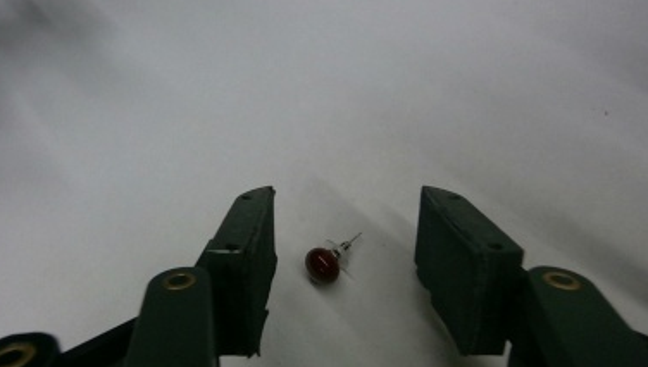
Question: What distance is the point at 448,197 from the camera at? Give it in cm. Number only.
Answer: 8.8

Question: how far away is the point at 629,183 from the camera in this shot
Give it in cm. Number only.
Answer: 11.7

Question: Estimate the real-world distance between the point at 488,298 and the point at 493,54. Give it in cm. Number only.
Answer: 11.6

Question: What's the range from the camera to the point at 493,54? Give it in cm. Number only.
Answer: 15.1

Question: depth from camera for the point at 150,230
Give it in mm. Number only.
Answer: 133

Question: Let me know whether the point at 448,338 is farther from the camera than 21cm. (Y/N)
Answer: N

